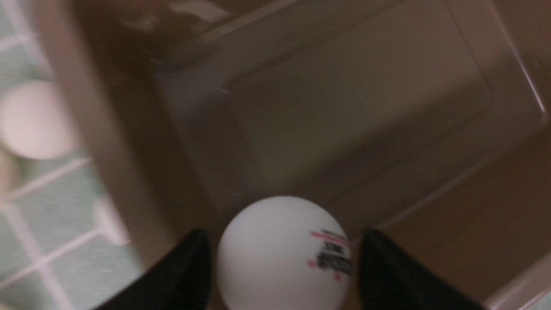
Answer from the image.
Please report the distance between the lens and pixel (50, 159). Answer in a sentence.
I'd say 8.3 in.

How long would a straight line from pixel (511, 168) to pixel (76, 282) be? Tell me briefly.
Straight line: 10.7 in.

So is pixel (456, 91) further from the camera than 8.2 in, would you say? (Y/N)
Y.

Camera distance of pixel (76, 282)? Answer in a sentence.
It's 8.2 in away.

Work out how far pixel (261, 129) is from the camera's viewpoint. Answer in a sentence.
That's 9.2 in.

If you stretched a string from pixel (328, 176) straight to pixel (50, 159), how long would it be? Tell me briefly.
Straight line: 6.2 in.

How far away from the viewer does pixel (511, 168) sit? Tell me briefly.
10.1 in from the camera.

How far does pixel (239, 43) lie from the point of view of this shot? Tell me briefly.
9.3 in, roughly.

